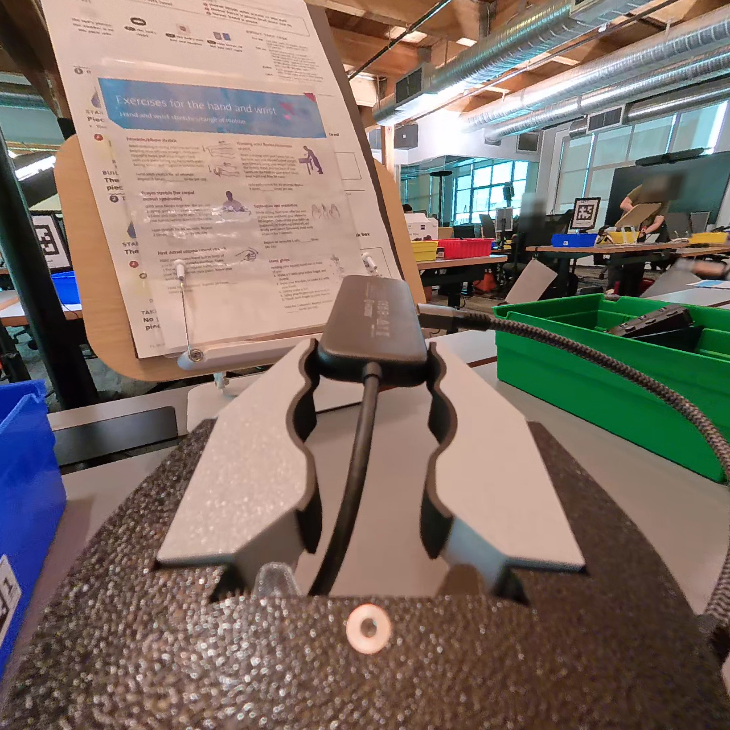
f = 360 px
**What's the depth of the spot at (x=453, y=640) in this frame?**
0.047 m

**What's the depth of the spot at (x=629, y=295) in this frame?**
3.722 m

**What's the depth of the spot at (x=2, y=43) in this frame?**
3.249 m

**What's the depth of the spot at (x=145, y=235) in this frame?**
0.337 m

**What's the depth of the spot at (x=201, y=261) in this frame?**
0.350 m

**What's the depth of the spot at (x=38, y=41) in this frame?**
3.985 m

